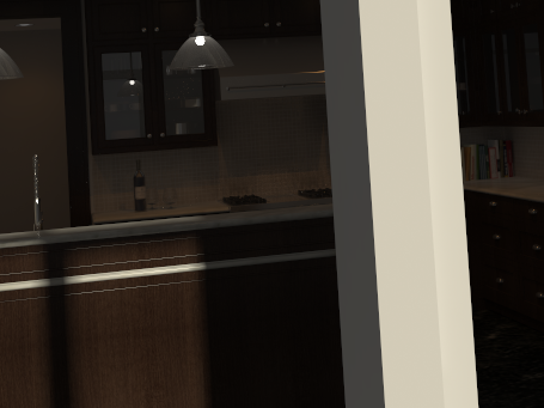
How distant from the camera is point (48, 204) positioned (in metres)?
11.5

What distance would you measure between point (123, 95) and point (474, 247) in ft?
9.32

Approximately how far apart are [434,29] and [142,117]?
6799 millimetres

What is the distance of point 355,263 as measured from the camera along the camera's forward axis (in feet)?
3.80

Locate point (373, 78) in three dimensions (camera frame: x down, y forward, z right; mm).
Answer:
(-127, 1073, 104)

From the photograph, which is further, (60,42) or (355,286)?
(60,42)

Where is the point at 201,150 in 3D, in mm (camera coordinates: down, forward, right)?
(-417, 8230, -540)

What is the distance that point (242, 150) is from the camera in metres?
8.29

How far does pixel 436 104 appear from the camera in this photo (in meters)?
1.16

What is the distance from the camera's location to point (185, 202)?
8.24 metres

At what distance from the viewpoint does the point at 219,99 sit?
7716 mm

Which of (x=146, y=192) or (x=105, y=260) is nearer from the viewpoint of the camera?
(x=105, y=260)

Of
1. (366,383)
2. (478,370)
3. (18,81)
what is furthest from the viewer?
(18,81)

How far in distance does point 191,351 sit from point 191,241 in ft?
1.61

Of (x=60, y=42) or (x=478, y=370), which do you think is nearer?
(x=478, y=370)

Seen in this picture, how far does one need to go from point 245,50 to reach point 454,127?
6.77 meters

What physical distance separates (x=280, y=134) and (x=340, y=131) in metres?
7.18

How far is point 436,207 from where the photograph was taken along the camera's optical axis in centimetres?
116

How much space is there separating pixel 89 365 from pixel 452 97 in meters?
3.95

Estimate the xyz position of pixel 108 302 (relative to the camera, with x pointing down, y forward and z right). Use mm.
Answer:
(423, 4894, -720)

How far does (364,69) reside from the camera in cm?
107

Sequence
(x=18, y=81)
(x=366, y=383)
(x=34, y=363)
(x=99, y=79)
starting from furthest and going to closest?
(x=18, y=81) → (x=99, y=79) → (x=34, y=363) → (x=366, y=383)

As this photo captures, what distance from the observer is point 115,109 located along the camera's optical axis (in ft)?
25.6
